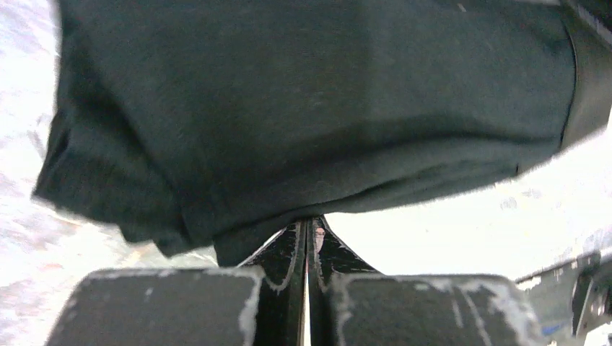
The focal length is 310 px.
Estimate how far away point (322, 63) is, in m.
0.132
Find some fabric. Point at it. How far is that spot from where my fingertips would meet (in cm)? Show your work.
Where the fingertips would meet: at (306, 212), depth ≈ 14.9 cm
Fabric: at (258, 114), depth ≈ 13.0 cm
Forward = object depth - fingertip depth = 13.0 - 14.9 = -1.9 cm
Right of the fingertips ≈ -2.0 cm
Down from the fingertips ≈ -4.3 cm
Distance = sqrt(forward^2 + right^2 + down^2) = sqrt((-1.9)^2 + (-2.0)^2 + (-4.3)^2) = 5.1 cm
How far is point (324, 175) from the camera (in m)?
0.142
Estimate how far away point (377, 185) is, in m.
0.152
